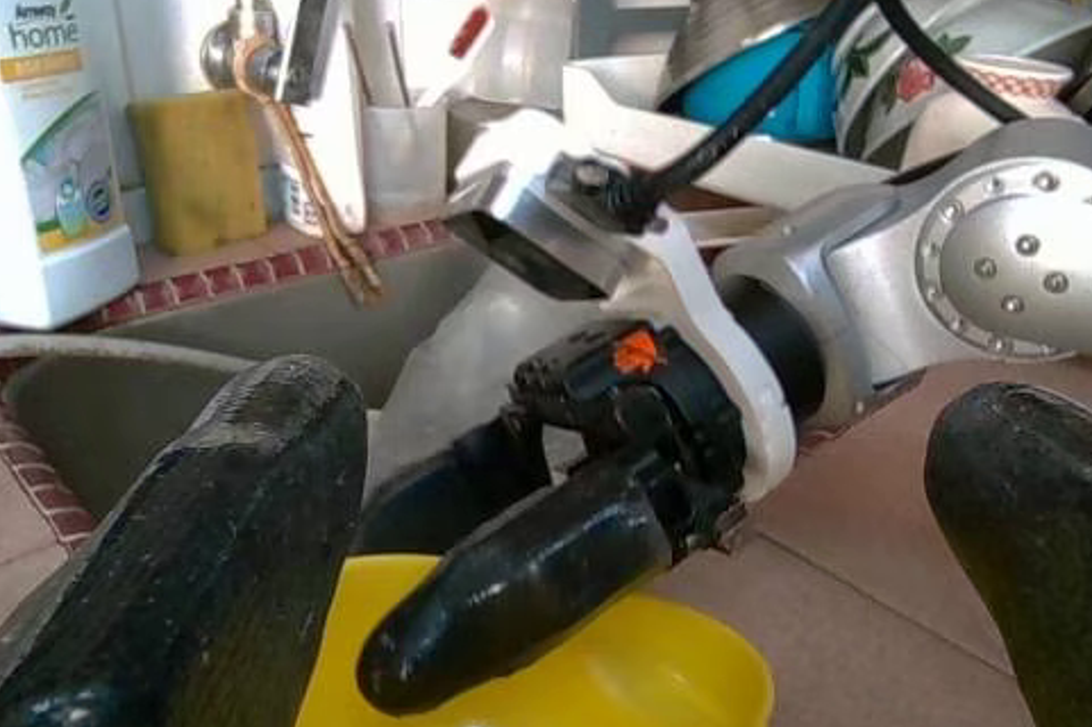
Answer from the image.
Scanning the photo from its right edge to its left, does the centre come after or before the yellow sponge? before
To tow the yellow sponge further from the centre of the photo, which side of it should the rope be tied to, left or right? left
